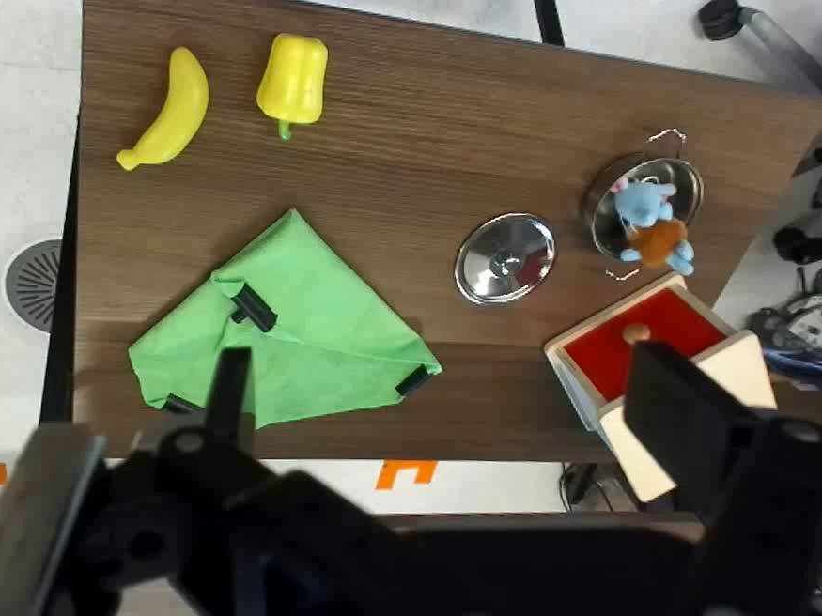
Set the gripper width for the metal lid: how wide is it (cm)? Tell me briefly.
Roughly 9.5 cm.

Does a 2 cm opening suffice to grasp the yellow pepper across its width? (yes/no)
no

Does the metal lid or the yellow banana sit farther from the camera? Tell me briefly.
It's the metal lid.

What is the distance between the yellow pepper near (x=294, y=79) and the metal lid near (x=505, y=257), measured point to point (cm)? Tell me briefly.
Somewhere around 25.9 cm.

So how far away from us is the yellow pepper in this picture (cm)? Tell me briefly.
It's roughly 48.8 cm from the lens.

